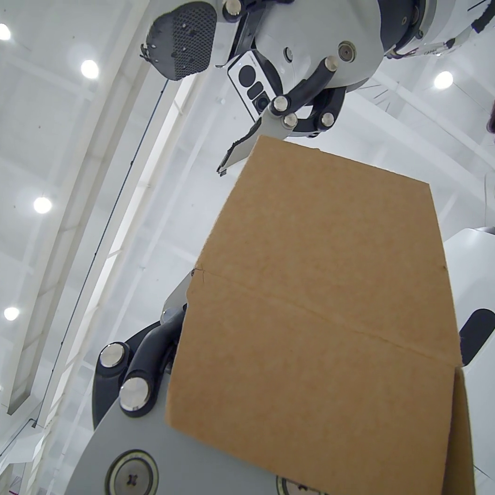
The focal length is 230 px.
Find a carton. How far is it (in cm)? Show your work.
Position in the image: (326, 291)
Endpoints: (187, 294), (458, 347)
Span in the image = sqrt((458 - 187)**2 + (347 - 294)**2) = 276 px
Physical span ~ 7.6 cm
Distance from the camera = focal length * physical span / span in the image = 230 * 7.6 / 276 = 6.3 cm
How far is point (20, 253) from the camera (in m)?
3.148
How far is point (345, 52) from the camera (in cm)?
11.6
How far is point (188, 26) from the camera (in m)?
0.118
